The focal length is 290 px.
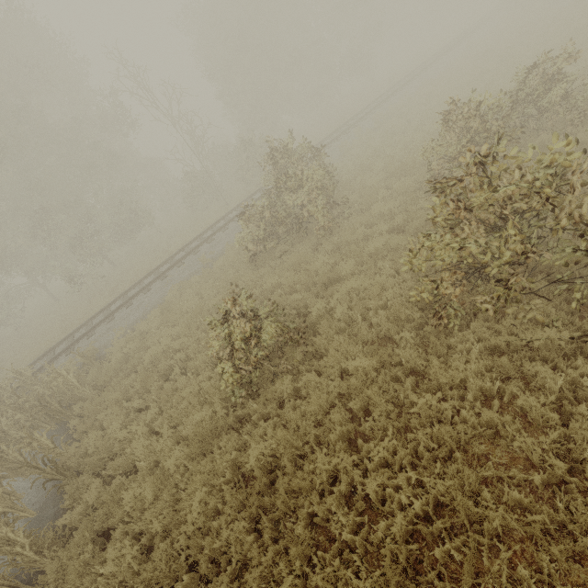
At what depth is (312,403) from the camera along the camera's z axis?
560 cm

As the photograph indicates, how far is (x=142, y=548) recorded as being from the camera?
17.5ft

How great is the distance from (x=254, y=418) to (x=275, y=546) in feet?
7.44

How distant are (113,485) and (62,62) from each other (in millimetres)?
31029

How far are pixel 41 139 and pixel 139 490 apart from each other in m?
22.2

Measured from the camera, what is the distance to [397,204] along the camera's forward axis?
997cm

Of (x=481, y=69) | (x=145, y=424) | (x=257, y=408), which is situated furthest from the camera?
(x=481, y=69)

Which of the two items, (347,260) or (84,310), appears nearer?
(347,260)

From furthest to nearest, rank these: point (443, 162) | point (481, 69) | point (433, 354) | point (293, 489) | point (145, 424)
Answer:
point (481, 69)
point (443, 162)
point (145, 424)
point (433, 354)
point (293, 489)

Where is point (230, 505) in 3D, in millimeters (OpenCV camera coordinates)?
(-1120, 3714, 5156)

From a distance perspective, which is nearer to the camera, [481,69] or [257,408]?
[257,408]

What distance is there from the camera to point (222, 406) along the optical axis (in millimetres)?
6922

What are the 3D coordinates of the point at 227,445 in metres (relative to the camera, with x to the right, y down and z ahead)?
(-1.39, 3.14, 6.11)

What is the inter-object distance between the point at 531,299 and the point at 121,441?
10.2 metres

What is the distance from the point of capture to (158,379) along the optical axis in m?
9.14

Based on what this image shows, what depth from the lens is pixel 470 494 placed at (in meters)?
3.95

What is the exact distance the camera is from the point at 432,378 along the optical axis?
504 centimetres

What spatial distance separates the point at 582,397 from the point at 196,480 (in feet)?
20.6

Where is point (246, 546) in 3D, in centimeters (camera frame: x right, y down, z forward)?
(-73, 387, 452)

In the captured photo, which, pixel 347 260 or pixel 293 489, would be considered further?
pixel 347 260

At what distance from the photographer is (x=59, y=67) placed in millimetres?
22328

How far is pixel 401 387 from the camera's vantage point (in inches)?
205
